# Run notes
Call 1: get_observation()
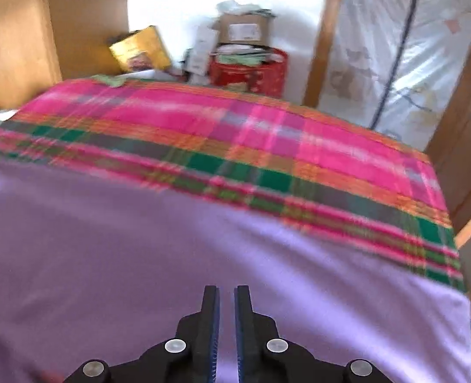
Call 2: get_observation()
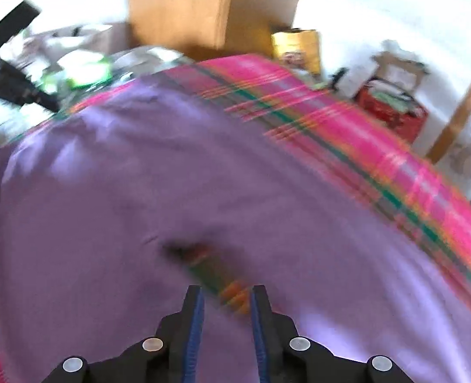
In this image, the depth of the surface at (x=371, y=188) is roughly 0.334 m.
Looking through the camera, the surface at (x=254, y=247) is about 0.239 m away.
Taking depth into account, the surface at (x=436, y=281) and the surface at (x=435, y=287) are 0.011 m apart.
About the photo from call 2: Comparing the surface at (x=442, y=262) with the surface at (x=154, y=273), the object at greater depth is the surface at (x=442, y=262).
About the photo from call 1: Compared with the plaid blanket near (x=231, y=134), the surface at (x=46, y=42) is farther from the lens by 0.387 m.
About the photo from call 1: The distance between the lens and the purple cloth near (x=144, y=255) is 0.196 m.
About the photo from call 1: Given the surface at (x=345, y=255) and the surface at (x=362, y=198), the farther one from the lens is the surface at (x=362, y=198).
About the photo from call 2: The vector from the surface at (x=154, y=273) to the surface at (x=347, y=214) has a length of 0.211 m.
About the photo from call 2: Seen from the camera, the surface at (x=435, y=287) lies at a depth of 0.236 m.
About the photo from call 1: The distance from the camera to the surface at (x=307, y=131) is 0.360 m.
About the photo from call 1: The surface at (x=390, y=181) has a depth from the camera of 0.305 m.
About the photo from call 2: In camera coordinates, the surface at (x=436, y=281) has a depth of 0.243 m.
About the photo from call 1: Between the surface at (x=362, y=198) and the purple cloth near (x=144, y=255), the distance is 0.231 m.
